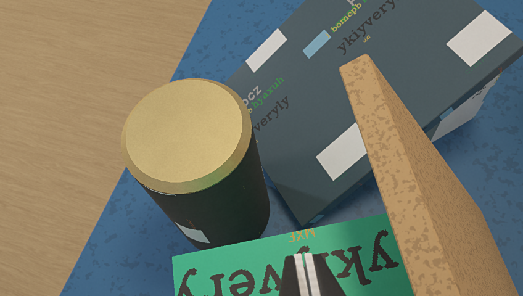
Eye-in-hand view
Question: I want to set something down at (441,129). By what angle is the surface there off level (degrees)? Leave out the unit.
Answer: 90

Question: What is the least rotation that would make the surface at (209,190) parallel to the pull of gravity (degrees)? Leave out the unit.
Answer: 1

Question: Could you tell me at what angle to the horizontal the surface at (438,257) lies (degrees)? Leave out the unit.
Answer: 28

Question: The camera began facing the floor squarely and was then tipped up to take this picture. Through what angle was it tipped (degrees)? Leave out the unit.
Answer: 29

